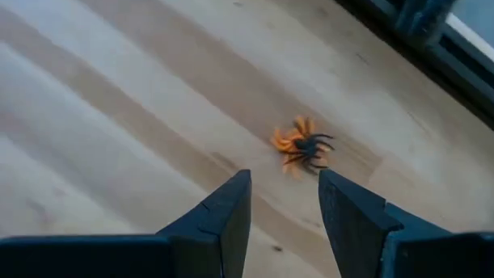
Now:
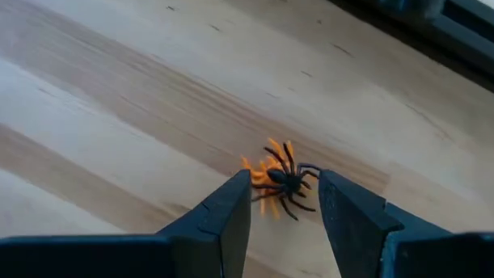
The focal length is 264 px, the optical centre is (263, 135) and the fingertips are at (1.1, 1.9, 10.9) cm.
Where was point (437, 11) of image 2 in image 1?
[435, 41]
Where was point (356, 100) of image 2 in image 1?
[366, 98]
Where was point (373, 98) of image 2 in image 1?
[379, 100]
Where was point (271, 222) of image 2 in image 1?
[293, 182]
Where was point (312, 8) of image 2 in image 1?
[344, 23]
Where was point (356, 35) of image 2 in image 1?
[373, 49]
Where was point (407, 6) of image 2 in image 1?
[414, 34]
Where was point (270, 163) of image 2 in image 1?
[295, 134]
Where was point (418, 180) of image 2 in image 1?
[402, 166]
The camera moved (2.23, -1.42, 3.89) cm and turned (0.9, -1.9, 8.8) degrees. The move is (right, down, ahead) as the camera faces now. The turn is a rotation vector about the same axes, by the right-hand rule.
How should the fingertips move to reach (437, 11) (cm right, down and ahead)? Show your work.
In image 1: (435, 41)
Lens distortion: small
Corrected for the turn = (435, 41) rotated by (-0.9, 1.9, -8.8) degrees = (430, 17)
Shift in x = 430 - 437 = -7 px, too small to triangulate
Estimated depth ~ 10.7 cm
Right of the camera = (x - centre x) * depth / focal length = (437 - 263) * 10.7 / 264 = 7.1 cm
Down from the camera = (y - centre y) * depth / focal length = (11 - 135) * 10.7 / 264 = -5.0 cm
Offset = (right, down, depth) - fingertips = (7.1, -5.0, 10.7) - (1.1, 1.9, 10.9) = (6.0, -6.9, -0.2) cm
Would the fingertips close on that exact spot? no
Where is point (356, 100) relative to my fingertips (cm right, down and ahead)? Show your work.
In image 1: (366, 98)
Lens distortion: small
Corrected for the turn = (366, 98) rotated by (-0.9, 1.9, -8.8) degrees = (369, 86)
Shift in y = 86 - 100 = -14 px
Pixels from centre = 86 - 135 = -49 px
Depth = (focal length * move down - pixels from centre * move ahead) / shift = (264 * (-1.42) - (-49) * 3.89) / (-14) = (-374.88 - (-190.61)) / (-14) = -184.27 / (-14) = 13.2 cm
Right of the camera = (x - centre x) * depth / focal length = (356 - 263) * 13.2 / 264 = 4.6 cm
Down from the camera = (y - centre y) * depth / focal length = (100 - 135) * 13.2 / 264 = -1.8 cm
Offset = (right, down, depth) - fingertips = (4.6, -1.8, 13.2) - (1.1, 1.9, 10.9) = (3.5, -3.7, 2.3) cm
Would the fingertips close on that exact spot? no
